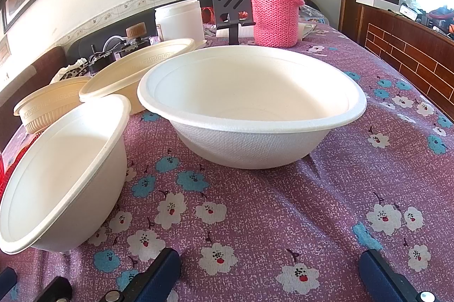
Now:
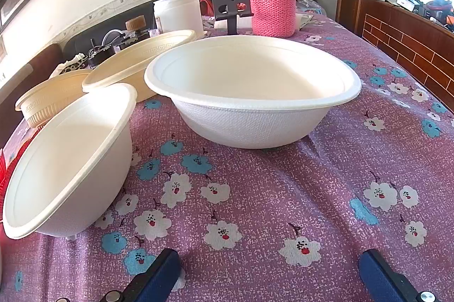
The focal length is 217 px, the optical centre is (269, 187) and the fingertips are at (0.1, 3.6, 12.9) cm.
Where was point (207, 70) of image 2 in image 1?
[205, 82]
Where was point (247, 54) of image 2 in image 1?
[247, 66]
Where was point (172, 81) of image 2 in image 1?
[166, 96]
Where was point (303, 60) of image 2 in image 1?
[306, 73]
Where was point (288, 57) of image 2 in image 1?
[290, 69]
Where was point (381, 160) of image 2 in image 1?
[385, 180]
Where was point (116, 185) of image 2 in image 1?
[109, 202]
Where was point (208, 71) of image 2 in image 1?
[206, 83]
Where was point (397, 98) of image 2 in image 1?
[402, 112]
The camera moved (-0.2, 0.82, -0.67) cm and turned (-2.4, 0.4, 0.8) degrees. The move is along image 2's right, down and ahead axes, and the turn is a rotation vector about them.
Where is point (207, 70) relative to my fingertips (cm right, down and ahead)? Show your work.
Match in image 1: (205, 82)
Lens distortion: too large to triangulate
Estimated depth: about 17.0 cm
Right of the camera: about -5.6 cm
Down from the camera: about -10.7 cm
Offset = (right, down, depth) - fingertips = (-5.6, -10.7, 17.0) - (0.1, 3.6, 12.9) = (-5.7, -14.3, 4.1) cm
If I closed now, would that point be between the fingertips? no
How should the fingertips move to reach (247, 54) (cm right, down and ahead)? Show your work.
Match in image 1: (247, 66)
Lens distortion: too large to triangulate
Estimated depth: about 17.9 cm
Right of the camera: about -2.1 cm
Down from the camera: about -12.8 cm
Offset = (right, down, depth) - fingertips = (-2.1, -12.8, 17.9) - (0.1, 3.6, 12.9) = (-2.2, -16.4, 5.0) cm
If I closed now, would that point be between the fingertips? no
